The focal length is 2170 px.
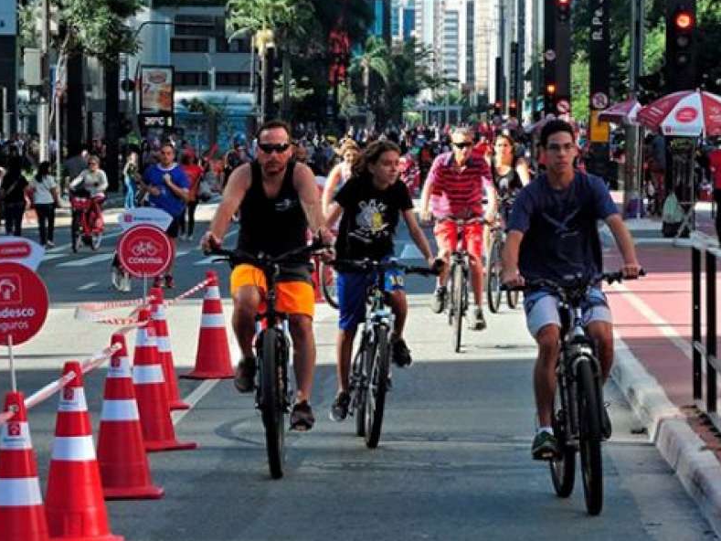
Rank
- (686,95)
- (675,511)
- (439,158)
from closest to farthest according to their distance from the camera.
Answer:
(675,511) → (439,158) → (686,95)

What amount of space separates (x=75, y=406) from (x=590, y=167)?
51.1 metres

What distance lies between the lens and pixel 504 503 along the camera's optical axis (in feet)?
33.6

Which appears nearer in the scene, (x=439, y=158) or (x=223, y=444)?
(x=223, y=444)

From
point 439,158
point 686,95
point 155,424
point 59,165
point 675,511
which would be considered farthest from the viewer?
point 59,165

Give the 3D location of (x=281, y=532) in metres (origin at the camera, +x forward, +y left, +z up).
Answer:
(9.37, 0.34, -1.13)

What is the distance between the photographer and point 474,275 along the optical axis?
1907 centimetres

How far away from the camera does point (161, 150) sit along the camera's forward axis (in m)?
26.7

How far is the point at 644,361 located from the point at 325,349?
3.47 meters

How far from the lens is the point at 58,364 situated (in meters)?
17.2

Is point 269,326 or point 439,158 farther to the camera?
point 439,158

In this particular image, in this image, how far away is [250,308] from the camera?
11.5 metres

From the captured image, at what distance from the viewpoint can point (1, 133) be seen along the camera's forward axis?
65539mm

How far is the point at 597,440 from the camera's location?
9641mm

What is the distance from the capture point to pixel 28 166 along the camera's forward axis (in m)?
53.7

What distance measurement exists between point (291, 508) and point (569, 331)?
154cm

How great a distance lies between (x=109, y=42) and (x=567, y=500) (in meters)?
57.1

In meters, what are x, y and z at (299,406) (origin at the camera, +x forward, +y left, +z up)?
(11.58, 0.33, -0.72)

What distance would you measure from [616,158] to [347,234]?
61415 millimetres

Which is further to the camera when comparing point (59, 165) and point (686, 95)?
point (59, 165)

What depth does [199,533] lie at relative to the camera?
30.6 ft

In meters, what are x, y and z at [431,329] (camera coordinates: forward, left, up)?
(20.23, -0.66, -0.55)

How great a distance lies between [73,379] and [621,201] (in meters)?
48.5
